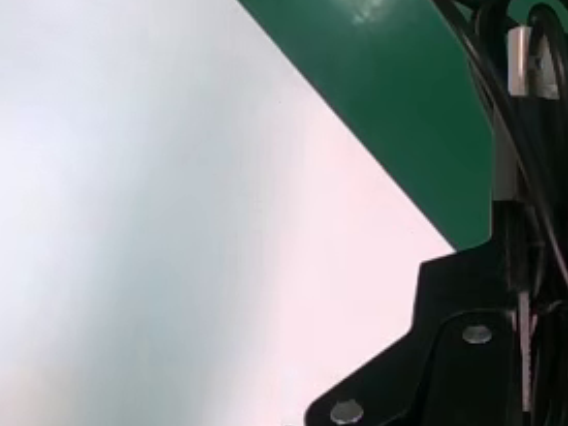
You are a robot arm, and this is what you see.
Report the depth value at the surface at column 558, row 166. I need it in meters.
Its depth is about 0.143 m.
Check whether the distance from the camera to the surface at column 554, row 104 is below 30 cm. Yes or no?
yes
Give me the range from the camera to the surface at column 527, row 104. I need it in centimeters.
Depth: 14.8 cm.
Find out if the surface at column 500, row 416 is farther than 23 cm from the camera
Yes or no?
no
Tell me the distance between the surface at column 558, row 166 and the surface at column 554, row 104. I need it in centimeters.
The distance is about 1.1 cm.
